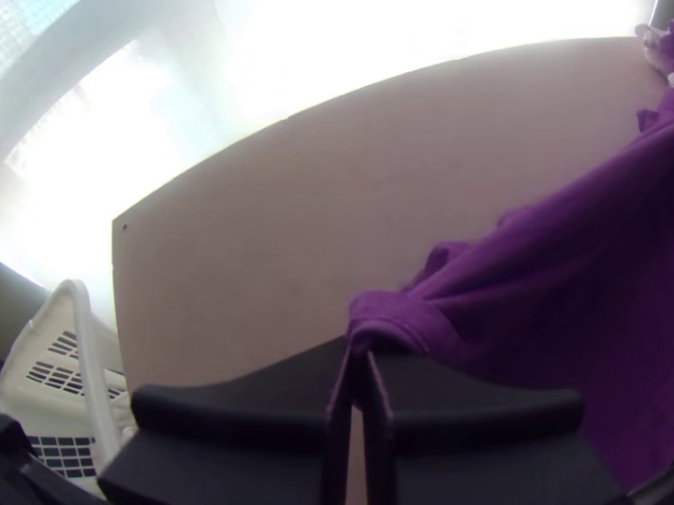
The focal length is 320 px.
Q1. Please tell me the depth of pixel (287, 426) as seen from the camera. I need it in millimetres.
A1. 37 mm.

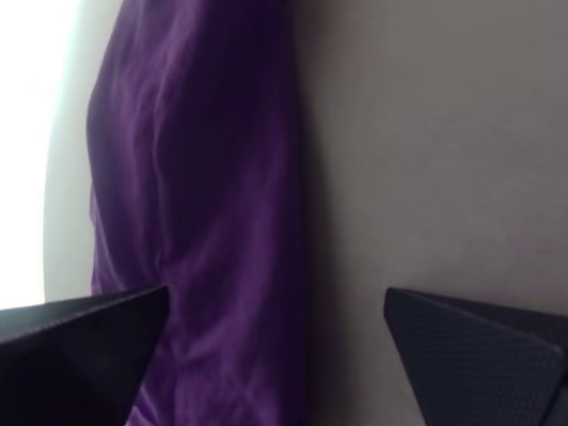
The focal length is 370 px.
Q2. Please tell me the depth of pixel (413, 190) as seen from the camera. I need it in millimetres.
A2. 114 mm.

